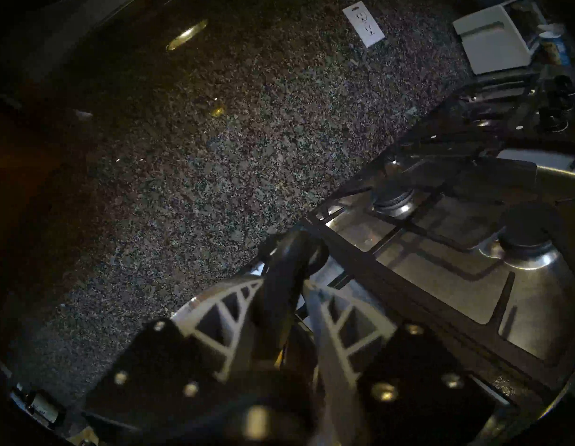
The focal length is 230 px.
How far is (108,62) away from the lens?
0.39 metres

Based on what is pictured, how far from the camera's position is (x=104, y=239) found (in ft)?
1.56

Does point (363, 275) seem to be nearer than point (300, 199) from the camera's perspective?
Yes

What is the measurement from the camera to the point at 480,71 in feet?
1.84

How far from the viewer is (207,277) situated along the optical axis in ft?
1.83

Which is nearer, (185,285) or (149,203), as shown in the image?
(149,203)

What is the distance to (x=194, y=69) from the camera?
438 millimetres

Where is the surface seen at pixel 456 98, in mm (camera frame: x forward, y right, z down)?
(508, 431, -317)

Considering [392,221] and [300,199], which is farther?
[300,199]

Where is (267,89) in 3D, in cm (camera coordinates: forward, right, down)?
(48.4, -4.4, -29.2)

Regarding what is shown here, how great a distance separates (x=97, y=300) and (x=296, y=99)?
2.233 feet

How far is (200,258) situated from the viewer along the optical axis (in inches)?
21.33

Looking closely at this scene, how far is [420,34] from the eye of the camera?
528 millimetres

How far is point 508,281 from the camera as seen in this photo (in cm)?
15.7

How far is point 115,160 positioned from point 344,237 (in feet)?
1.60

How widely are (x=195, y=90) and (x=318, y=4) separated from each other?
355mm

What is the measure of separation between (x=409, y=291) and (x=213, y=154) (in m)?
0.45
